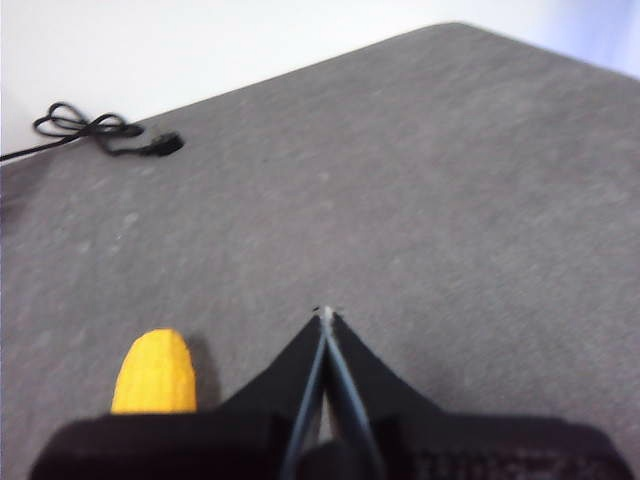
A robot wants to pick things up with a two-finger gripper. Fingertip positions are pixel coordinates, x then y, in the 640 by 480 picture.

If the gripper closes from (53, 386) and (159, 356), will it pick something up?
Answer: No

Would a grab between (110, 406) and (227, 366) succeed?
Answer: Yes

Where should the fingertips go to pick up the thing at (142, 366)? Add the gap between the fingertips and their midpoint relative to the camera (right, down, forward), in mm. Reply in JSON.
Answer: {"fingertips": [[117, 411], [217, 373]], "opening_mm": 59, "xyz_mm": [-92, 89, 261]}

